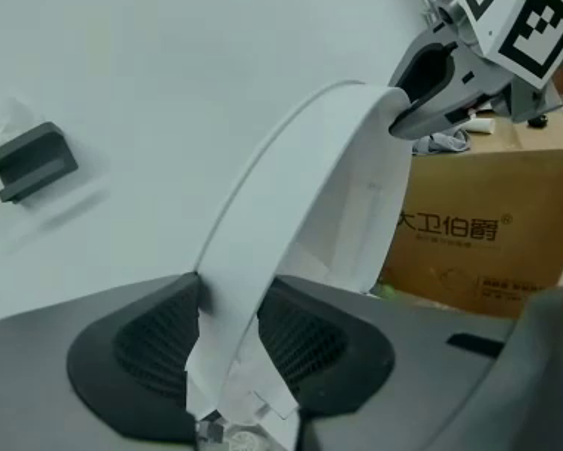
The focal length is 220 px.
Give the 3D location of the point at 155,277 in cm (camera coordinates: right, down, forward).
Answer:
(-30.3, 14.3, 50.7)

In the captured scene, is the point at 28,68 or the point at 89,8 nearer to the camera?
the point at 28,68

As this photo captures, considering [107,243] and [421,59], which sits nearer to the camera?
[421,59]

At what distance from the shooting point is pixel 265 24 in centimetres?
55.1

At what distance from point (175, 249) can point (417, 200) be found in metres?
0.739

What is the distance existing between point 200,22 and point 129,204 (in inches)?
21.10

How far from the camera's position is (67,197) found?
33.4 centimetres

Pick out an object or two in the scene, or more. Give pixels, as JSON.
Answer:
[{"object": "brown cardboard box", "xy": [482, 222]}]

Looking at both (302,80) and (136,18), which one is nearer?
(136,18)

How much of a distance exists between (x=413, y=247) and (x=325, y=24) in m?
0.987

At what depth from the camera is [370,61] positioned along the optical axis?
3.286ft

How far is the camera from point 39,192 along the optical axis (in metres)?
0.291

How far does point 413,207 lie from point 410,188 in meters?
0.075

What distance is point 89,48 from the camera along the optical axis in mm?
268

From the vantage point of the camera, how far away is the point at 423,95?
0.203 metres

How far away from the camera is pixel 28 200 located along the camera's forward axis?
0.914 feet

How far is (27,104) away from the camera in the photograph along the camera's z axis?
0.724 feet

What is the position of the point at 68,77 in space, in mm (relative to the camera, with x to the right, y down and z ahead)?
(-446, -297, 262)
